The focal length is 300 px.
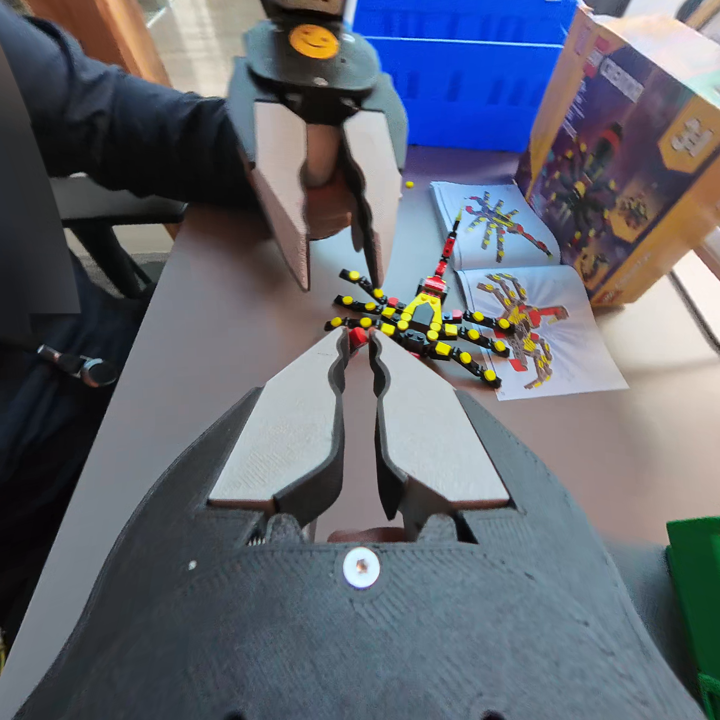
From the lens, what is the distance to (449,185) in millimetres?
346

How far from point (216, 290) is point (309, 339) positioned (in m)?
0.105

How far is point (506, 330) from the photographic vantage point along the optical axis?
251 mm

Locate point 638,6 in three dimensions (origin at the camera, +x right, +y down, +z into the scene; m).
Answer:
(2.718, -3.451, 2.949)

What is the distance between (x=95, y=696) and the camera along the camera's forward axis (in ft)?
0.123

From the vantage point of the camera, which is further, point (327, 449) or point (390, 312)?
point (390, 312)

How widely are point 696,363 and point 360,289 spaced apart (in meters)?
0.278

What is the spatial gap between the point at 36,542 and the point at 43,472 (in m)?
0.073

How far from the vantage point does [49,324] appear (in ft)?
0.863

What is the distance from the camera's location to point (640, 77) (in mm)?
193

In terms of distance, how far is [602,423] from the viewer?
21.6 centimetres

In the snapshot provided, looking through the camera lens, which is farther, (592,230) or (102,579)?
(592,230)

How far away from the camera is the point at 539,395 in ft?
0.743

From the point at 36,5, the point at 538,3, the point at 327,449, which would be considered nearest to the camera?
the point at 327,449

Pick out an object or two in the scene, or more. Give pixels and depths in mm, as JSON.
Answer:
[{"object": "thin red-and-black lego limb", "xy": [358, 339], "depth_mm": 155}, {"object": "lego box", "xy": [623, 156], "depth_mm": 212}, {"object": "open instruction booklet", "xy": [545, 335], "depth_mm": 251}, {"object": "grey table", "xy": [218, 331], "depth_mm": 256}, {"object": "black-and-yellow lego creature", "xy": [422, 317], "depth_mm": 234}, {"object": "blue bin", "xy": [459, 78], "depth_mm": 329}]

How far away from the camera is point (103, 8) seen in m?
0.677

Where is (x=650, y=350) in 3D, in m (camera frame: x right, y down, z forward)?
(0.236, -0.007, 0.246)

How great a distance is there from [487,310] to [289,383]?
8.55 inches
